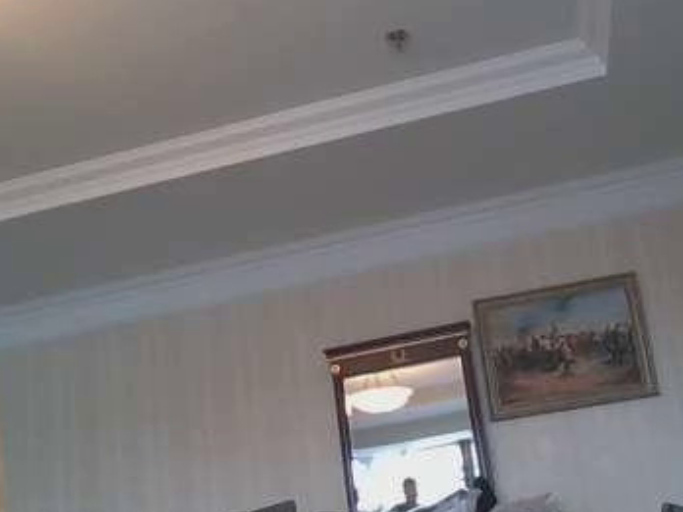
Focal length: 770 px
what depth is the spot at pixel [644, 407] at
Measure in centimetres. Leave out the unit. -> 343.3
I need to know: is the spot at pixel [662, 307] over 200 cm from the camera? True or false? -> true
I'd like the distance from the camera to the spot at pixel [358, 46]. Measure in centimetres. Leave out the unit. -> 289.9
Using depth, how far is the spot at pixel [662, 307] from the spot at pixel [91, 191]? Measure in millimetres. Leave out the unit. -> 2653
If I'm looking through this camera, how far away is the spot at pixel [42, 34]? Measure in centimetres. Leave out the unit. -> 272.4
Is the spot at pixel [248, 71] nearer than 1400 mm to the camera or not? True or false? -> false
